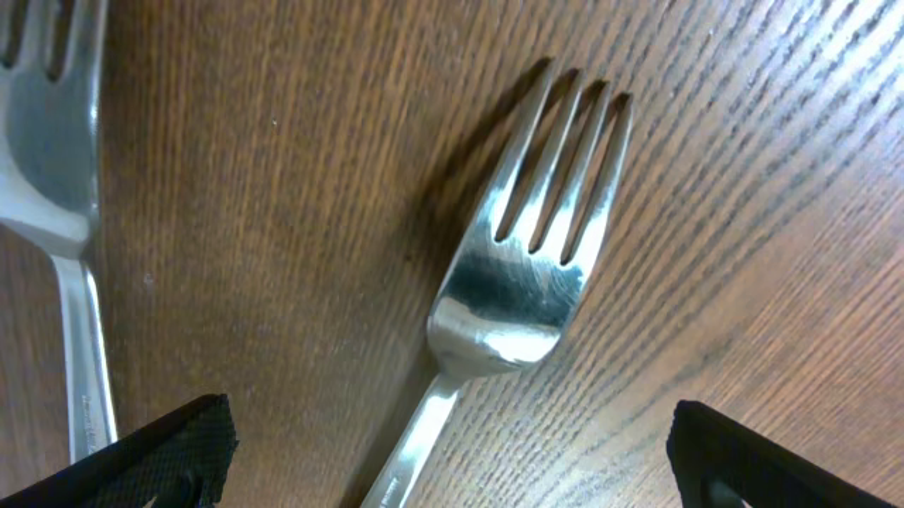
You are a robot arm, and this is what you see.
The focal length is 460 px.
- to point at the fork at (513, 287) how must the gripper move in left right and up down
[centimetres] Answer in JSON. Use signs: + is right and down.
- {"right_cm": 1.3, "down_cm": -2.8}
